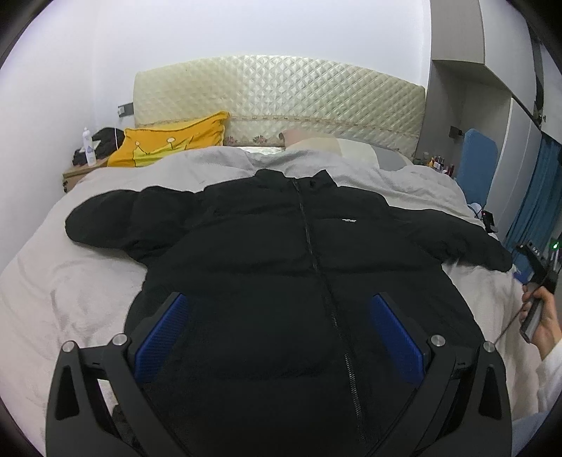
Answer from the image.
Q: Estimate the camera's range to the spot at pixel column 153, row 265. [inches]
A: about 11.8 in
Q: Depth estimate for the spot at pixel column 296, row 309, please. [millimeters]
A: about 240 mm
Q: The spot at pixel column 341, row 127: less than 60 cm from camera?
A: nope
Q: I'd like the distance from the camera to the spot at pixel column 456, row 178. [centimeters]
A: about 76.0 cm
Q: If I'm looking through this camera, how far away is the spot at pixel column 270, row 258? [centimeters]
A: about 31.8 cm
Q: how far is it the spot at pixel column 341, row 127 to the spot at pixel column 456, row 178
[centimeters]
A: about 64.5 cm
